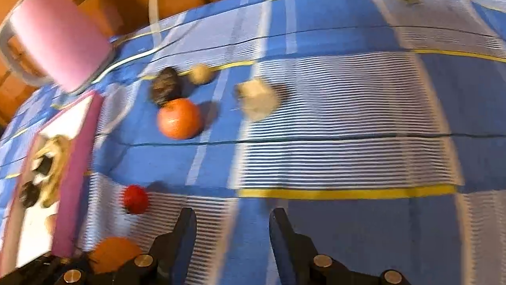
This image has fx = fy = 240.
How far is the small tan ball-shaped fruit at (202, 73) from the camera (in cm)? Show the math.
Actual span ≈ 2.7 cm
Endpoints: (189, 76), (213, 71)
Span in the image = √((213 - 189)² + (76 - 71)²) = 25 px
Depth = focal length · actual span / span in the image = 240 · 2.7 / 25 = 25.9 cm
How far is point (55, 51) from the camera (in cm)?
32.9
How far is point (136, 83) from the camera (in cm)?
31.6
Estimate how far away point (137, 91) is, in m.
0.30
